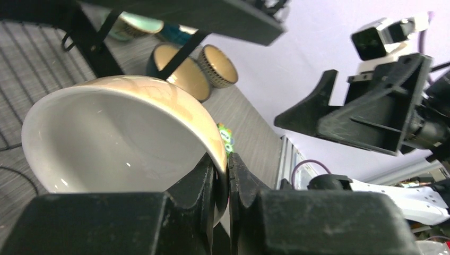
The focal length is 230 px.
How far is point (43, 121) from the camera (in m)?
0.123
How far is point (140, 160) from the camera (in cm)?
17.3
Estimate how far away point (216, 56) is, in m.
0.547
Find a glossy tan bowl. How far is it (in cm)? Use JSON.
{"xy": [106, 133], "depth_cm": 16.0}
